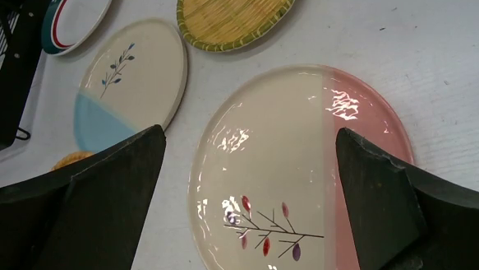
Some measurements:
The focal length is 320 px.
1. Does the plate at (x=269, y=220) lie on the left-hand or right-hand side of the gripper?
right
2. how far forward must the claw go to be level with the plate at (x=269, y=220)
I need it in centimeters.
1.1 centimetres
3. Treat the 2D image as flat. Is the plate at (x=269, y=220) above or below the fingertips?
below
